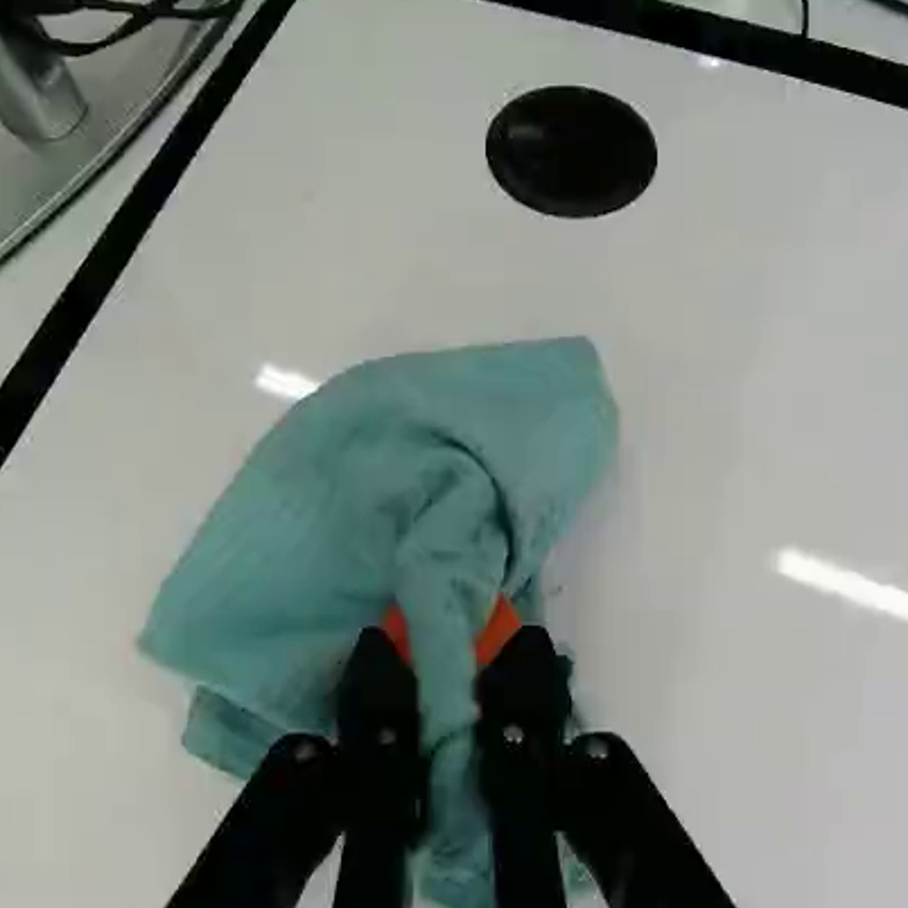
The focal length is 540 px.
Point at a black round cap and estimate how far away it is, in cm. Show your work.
Location: (572, 152)
Edge pixels: (486, 152), (656, 152)
Size in pixels = 656 - 486 = 170 px
Actual size ≈ 8.9 cm
Depth = focal length * actual size / size in pixels = 540 * 8.9 / 170 = 28.3 cm
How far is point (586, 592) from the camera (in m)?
0.219
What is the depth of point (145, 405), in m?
0.243
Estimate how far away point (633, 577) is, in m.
0.220
